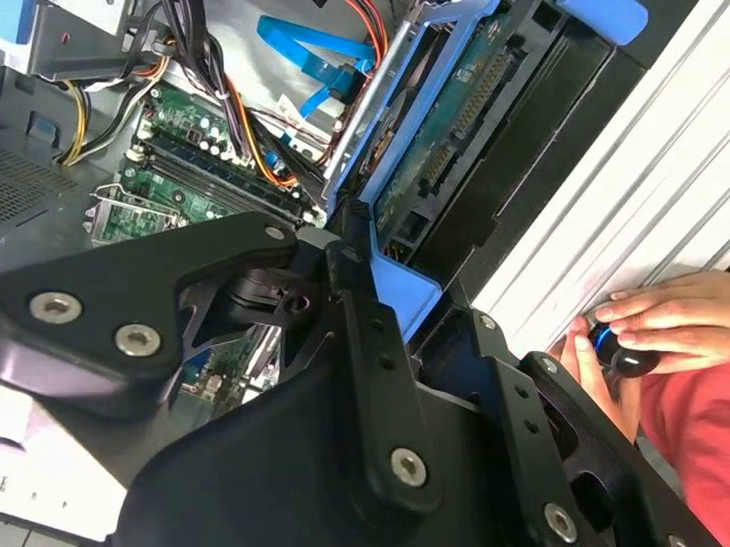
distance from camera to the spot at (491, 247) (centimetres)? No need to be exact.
24 centimeters
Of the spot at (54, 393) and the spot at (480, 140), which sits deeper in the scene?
the spot at (480, 140)
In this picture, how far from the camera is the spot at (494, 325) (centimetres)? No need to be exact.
13 centimeters
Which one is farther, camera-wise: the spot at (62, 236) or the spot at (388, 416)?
the spot at (62, 236)
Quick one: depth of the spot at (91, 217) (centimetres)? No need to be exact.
37 centimeters
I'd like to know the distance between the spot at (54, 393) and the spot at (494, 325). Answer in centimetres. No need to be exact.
11 centimeters
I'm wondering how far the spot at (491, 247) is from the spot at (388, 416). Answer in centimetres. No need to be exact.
18 centimeters
